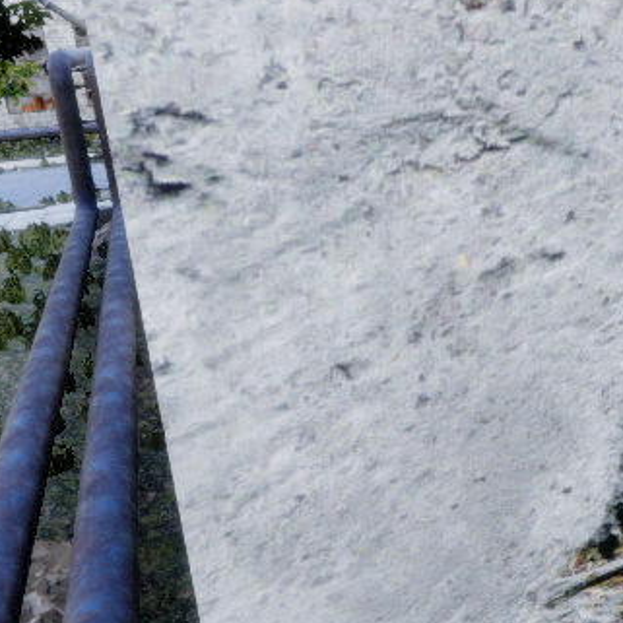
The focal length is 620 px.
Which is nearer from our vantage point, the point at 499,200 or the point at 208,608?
the point at 499,200

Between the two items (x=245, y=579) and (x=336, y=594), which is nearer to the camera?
(x=245, y=579)

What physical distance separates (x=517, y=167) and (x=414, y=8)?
0.39m

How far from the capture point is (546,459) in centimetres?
157

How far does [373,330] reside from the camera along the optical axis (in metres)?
1.29

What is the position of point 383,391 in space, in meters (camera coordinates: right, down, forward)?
(0.16, 0.17, 1.36)

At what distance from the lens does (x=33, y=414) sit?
8.02m

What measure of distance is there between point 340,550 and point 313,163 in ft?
2.97

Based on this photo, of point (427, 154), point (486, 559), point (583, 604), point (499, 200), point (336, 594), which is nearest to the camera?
point (427, 154)

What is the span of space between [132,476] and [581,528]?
600 centimetres

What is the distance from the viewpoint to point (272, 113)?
1065mm

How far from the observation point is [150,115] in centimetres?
102

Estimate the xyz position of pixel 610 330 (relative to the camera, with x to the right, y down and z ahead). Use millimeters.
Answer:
(730, 44, 1466)

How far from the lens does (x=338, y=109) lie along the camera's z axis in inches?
43.0

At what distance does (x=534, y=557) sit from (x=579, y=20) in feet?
4.45

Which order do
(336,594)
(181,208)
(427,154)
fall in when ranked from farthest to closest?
1. (336,594)
2. (427,154)
3. (181,208)

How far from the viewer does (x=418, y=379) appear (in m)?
1.37

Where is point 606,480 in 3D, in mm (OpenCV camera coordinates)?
(800, 448, 1664)

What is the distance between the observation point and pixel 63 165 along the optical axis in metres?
30.8

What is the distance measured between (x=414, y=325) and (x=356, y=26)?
609 millimetres

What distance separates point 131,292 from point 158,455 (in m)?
3.67

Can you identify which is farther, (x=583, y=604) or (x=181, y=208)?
(x=583, y=604)

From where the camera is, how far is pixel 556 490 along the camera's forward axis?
1624 mm
